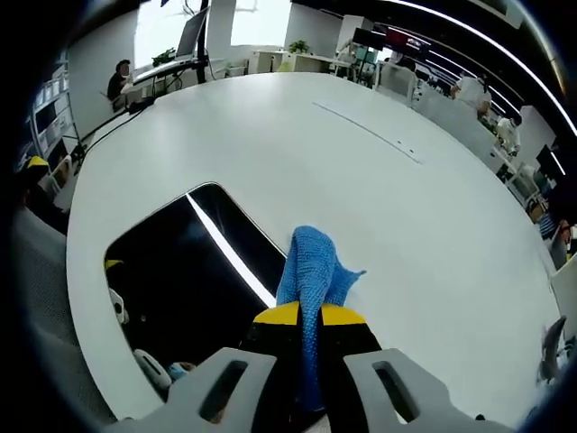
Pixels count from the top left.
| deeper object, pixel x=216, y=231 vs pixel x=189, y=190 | pixel x=189, y=190 |
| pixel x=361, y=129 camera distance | 350 mm |
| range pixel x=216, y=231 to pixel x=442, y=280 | 231 mm |
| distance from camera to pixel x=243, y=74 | 3501 mm |
